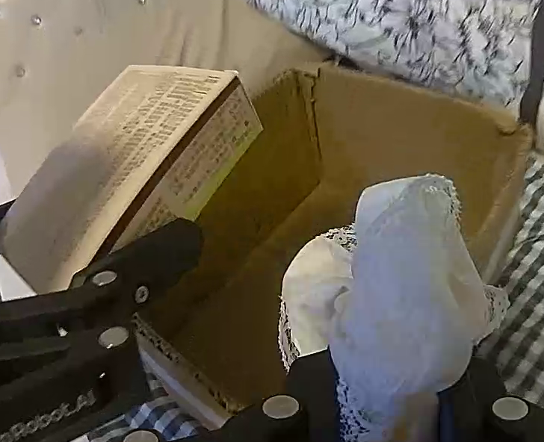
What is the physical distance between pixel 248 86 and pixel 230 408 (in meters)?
0.505

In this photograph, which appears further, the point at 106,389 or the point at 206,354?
the point at 206,354

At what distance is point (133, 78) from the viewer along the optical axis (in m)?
0.198

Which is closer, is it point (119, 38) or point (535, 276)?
point (535, 276)

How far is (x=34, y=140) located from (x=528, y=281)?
0.592 m

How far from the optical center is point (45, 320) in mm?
120

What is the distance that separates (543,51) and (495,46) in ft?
0.182

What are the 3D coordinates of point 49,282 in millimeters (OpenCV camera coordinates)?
(-77, 21, 144)

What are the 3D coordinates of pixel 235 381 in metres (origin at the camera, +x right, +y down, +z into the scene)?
(-0.035, 0.128, 0.359)

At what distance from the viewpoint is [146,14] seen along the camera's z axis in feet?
2.196

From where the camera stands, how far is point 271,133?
40.7 cm

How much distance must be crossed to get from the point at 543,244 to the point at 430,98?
0.177 m

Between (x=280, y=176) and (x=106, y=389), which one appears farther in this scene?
(x=280, y=176)

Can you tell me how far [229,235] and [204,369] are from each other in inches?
4.69

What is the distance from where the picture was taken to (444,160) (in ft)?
1.178

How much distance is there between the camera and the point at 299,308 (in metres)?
0.117

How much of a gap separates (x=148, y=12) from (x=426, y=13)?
0.444 m

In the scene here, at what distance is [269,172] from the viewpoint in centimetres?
42.4

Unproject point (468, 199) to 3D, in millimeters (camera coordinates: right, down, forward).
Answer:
(166, -18, 366)

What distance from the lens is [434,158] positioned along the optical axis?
14.38 inches

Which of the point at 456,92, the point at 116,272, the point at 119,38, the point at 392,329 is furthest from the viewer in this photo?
the point at 119,38

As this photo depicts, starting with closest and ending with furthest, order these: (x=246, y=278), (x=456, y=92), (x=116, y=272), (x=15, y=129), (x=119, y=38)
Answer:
(x=116, y=272)
(x=246, y=278)
(x=456, y=92)
(x=15, y=129)
(x=119, y=38)

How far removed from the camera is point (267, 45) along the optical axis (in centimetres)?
62.5
